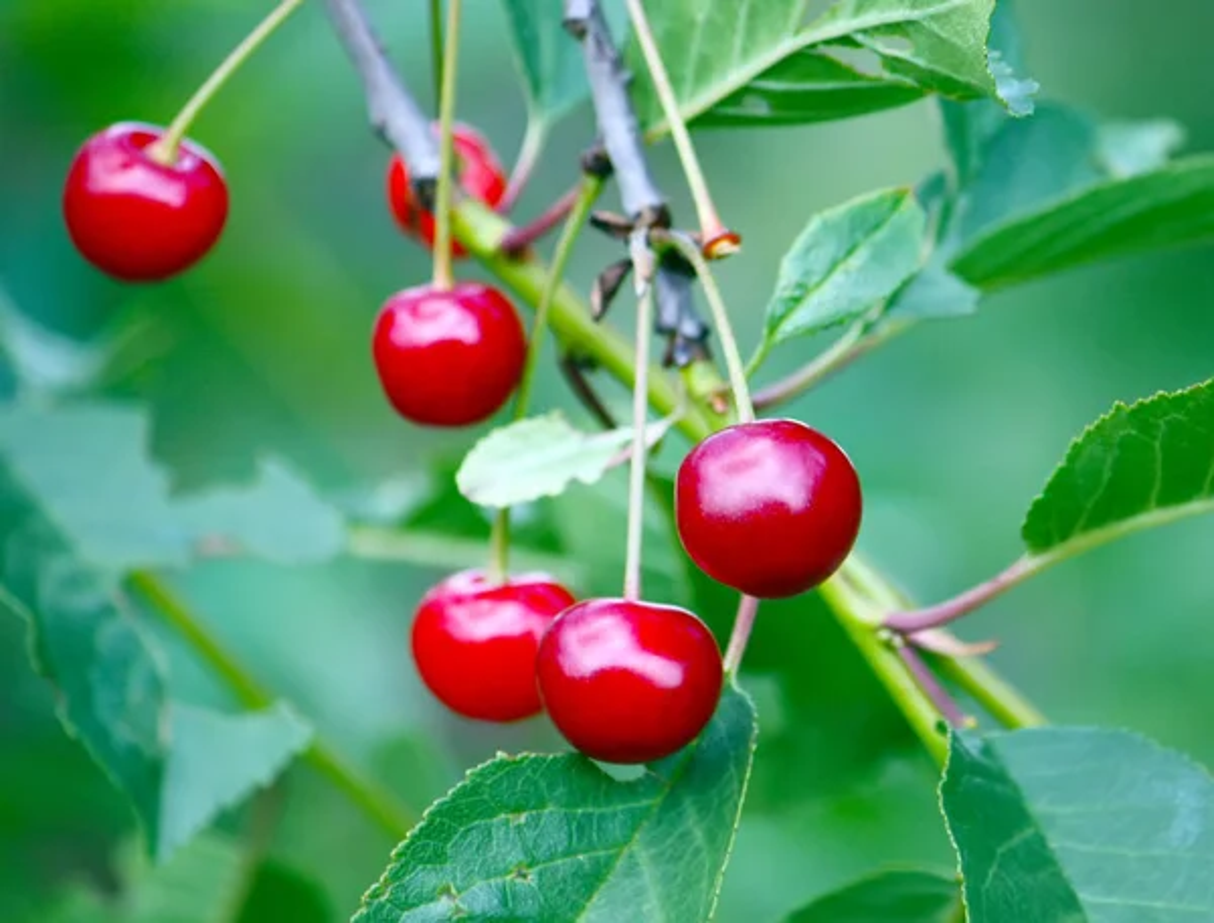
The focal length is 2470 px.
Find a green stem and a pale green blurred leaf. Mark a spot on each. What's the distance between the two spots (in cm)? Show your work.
Green stem: pixel (699, 428), depth ≈ 27.7 cm
Pale green blurred leaf: pixel (268, 519), depth ≈ 39.1 cm
Offset in the image plane ≈ 6.5 cm
Depth offset = 39.1 − 27.7 = 11.4 cm
Distance = √(offset in the image plane² + depth offset²) = √(6.5² + 11.4²) = 13.1 cm
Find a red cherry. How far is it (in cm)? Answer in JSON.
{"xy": [767, 507], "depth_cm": 24.2}
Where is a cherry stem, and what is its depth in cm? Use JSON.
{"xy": [535, 351], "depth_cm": 28.6}
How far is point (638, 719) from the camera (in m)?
0.25
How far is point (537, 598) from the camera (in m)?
0.29
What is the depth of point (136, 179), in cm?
30.0
